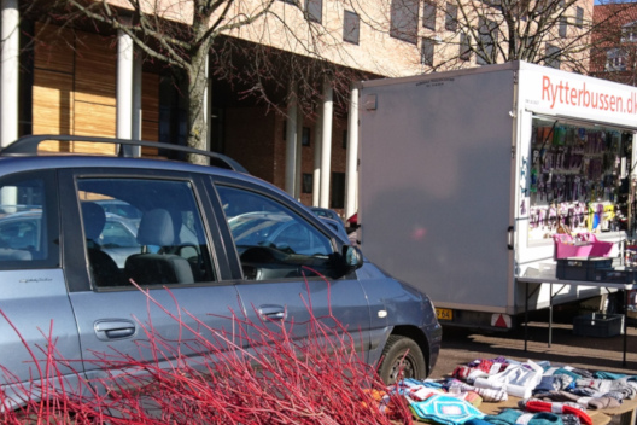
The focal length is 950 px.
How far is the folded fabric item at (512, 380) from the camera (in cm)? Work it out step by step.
Opposite edges: (476, 378), (531, 394)
True size: about 27.8 cm
Size in the image = sqrt((531 - 476)^2 + (394 - 378)^2) = 57 px
Distance from the camera = focal length * true size / size in the image = 950 * 27.8 / 57 = 463.3 cm
